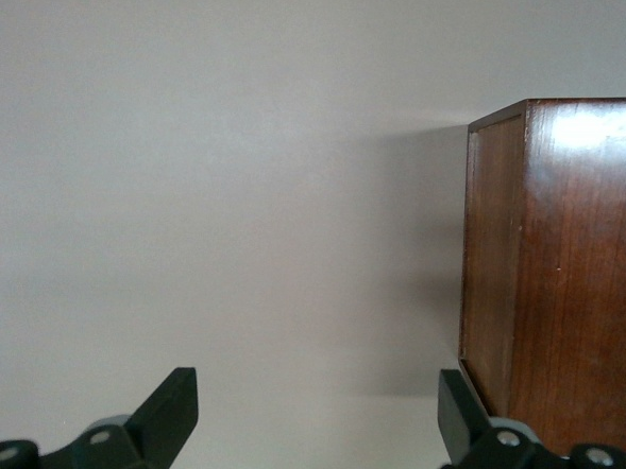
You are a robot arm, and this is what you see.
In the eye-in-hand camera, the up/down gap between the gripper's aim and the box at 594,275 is 8 mm up.
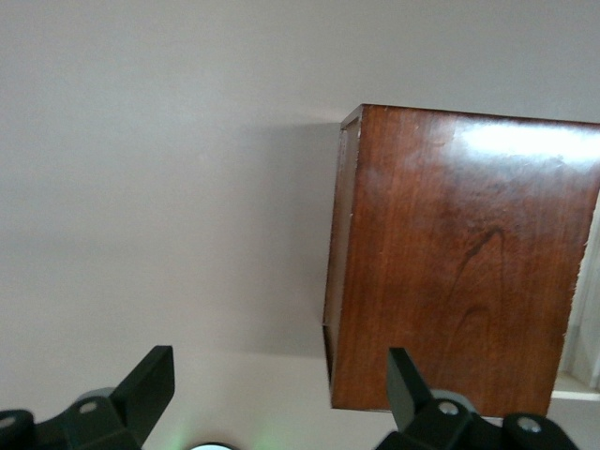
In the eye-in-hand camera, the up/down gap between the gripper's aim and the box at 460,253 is 16 mm up.
